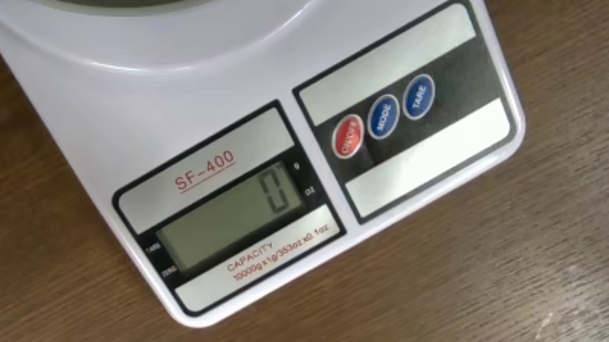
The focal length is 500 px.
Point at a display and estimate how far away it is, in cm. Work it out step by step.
Location: (260, 199)
Edges: (168, 252), (291, 182)
Size in pixels = √((291 − 168)² + (252 − 182)²) = 142 px
Physical size ≈ 5.2 cm
Distance from the camera = focal length × physical size / size in pixels = 500 × 5.2 / 142 = 18.3 cm
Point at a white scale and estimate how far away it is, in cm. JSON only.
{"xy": [270, 90], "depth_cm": 17.0}
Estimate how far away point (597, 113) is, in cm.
20.1
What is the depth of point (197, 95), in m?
0.167
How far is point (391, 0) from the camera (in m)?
0.167
